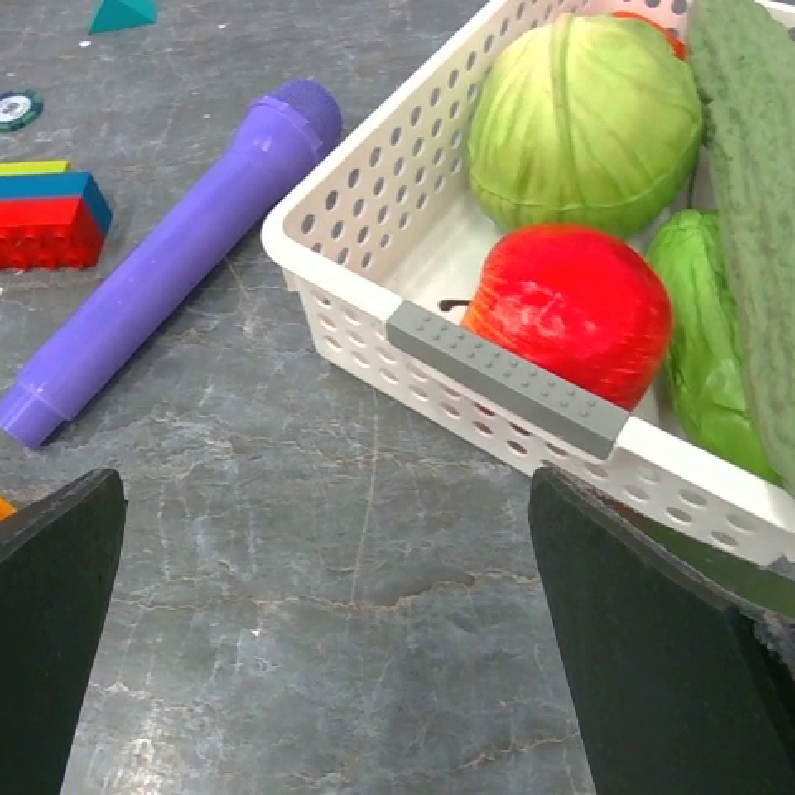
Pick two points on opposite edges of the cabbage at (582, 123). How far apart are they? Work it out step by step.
Actual size ≈ 9.1 cm
Endpoints: (474, 116), (700, 132)
Size in the image = sqrt((700 - 474)^2 + (132 - 116)^2) = 227 px
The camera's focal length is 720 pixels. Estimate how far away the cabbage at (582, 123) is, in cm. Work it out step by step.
Distance = focal length * actual size / size in the image = 720 * 9.1 / 227 = 28.9 cm
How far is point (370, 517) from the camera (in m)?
0.287
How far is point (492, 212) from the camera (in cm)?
32.4
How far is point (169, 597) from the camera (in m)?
0.279
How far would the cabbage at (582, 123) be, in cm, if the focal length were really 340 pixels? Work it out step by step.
Distance = focal length * actual size / size in the image = 340 * 9.1 / 227 = 13.6 cm
